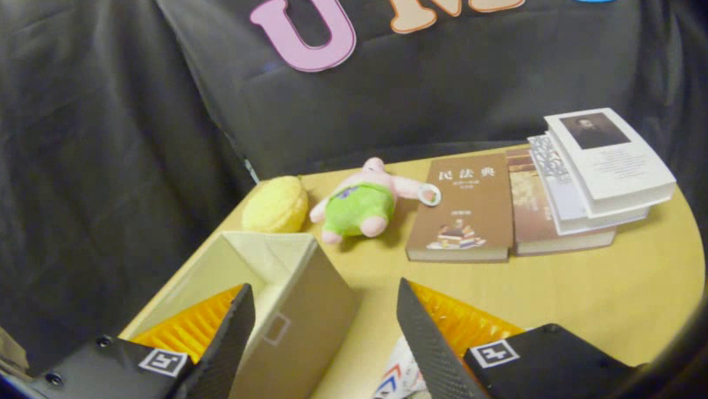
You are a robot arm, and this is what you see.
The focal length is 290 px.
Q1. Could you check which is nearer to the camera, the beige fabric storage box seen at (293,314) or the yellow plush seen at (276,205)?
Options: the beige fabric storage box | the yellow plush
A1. the beige fabric storage box

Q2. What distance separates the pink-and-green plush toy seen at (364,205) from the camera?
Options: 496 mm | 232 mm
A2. 496 mm

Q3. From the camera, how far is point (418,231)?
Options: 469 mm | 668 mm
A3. 469 mm

